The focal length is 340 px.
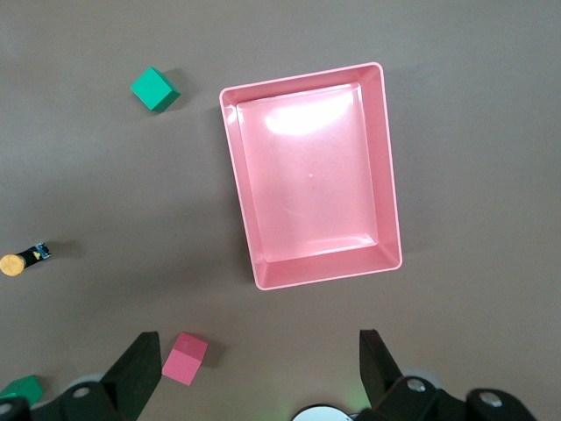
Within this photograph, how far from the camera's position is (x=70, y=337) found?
0.69 m

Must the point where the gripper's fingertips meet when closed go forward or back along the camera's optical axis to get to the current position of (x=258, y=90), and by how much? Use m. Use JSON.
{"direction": "forward", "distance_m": 0.352}

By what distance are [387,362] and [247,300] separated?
0.57m

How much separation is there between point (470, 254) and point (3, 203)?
88.5cm

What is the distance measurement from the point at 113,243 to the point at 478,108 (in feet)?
2.32

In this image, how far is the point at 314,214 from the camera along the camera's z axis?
62.8 centimetres

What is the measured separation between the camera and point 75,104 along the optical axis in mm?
591

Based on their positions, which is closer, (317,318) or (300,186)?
(300,186)

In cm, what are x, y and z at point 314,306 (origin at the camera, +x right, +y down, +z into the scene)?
(6.2, 18.6, 66.8)

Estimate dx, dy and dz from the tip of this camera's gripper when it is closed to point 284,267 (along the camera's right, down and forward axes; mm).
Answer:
(14, 41, 456)

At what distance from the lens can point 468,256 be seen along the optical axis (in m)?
0.64

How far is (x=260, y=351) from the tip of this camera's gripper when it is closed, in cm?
57.2

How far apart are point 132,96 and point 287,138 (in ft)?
0.92

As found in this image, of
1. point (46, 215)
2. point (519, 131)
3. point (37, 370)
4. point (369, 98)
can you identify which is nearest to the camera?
point (369, 98)

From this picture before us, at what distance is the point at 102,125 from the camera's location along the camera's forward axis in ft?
1.96

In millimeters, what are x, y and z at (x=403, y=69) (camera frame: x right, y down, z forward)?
(206, -242, 575)

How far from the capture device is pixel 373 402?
118mm

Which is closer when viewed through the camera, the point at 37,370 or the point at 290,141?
the point at 290,141

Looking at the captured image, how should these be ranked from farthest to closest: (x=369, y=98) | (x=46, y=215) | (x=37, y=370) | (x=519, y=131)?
(x=37, y=370), (x=46, y=215), (x=519, y=131), (x=369, y=98)

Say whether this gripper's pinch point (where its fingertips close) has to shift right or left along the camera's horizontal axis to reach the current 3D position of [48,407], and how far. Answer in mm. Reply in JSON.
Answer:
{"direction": "left", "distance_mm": 61}

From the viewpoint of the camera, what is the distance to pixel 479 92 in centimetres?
58.1

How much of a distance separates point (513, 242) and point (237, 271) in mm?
528

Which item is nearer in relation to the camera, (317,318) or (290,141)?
(290,141)

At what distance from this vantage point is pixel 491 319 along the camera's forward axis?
67.0cm

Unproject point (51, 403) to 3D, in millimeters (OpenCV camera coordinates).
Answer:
(-72, 60, 104)

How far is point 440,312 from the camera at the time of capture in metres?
0.67

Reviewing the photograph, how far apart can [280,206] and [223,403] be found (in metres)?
0.44
